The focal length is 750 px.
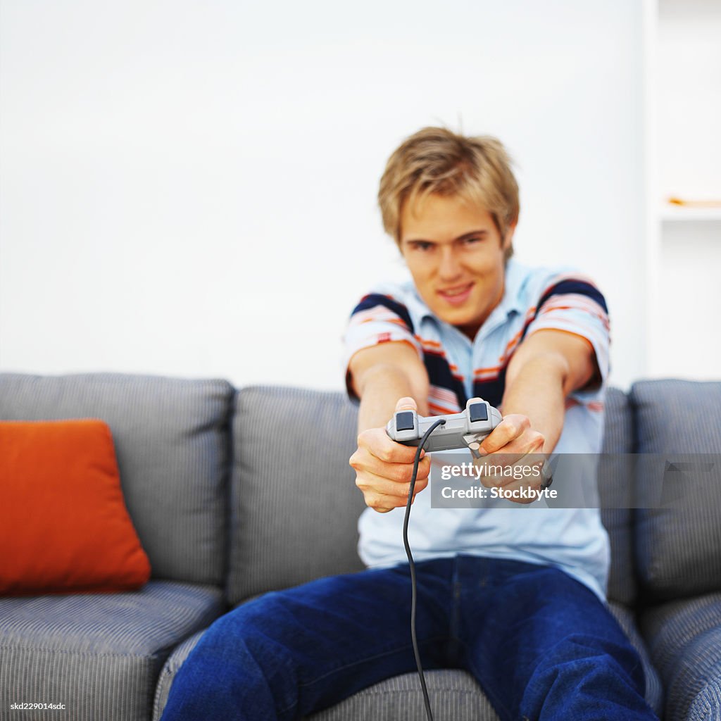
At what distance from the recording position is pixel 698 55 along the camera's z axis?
2.01 meters

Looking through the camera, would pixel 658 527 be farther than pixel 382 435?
Yes

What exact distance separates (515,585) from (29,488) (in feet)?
3.08

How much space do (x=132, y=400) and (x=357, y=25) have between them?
1231 mm

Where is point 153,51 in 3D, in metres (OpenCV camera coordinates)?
(-0.60, -0.89, 2.14)

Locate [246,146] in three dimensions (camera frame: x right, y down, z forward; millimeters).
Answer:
(-325, -608, 2119)

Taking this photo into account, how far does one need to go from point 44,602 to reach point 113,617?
17 centimetres

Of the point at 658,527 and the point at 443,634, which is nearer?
the point at 443,634

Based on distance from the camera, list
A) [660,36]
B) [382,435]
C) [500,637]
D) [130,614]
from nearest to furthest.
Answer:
[382,435], [500,637], [130,614], [660,36]

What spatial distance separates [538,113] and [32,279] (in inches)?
59.5

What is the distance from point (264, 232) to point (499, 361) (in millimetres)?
1071

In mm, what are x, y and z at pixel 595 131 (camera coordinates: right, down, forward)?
(644, -628, 2043)

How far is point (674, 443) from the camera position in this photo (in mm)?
1483

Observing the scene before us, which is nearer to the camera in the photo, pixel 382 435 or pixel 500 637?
pixel 382 435

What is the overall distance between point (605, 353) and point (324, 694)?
63cm

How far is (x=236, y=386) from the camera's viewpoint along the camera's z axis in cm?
210

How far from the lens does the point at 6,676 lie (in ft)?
3.85

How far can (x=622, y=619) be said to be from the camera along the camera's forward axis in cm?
138

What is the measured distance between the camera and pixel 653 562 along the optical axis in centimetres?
142

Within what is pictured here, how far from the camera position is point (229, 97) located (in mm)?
2125

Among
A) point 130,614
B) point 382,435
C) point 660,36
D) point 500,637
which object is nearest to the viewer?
point 382,435

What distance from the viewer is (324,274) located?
6.89ft

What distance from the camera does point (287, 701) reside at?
92 cm
